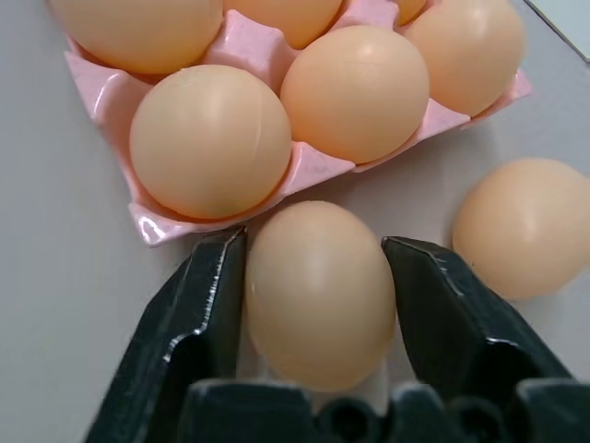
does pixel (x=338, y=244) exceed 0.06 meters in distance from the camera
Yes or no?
Yes
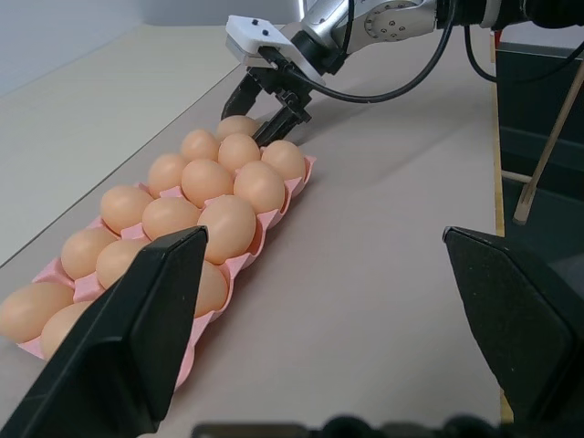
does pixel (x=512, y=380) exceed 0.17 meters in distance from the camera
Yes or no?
No
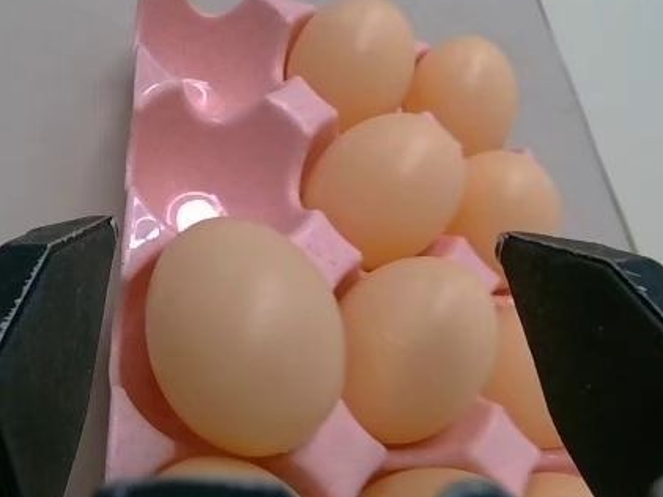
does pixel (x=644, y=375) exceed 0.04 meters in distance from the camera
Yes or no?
Yes
